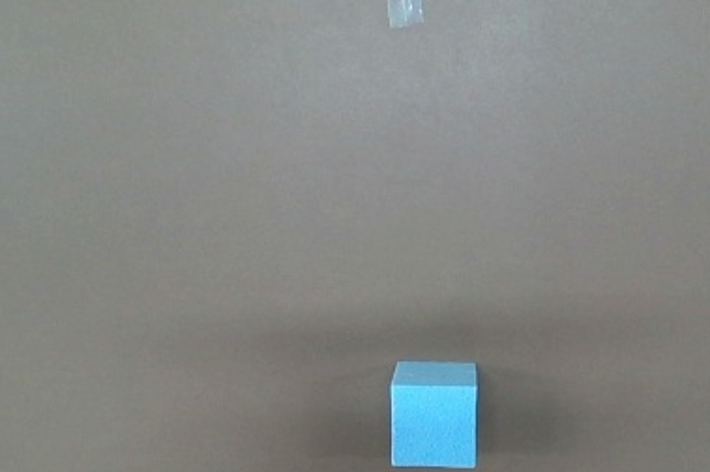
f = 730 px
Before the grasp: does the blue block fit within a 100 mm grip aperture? yes
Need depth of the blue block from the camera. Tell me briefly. Around 506 mm.
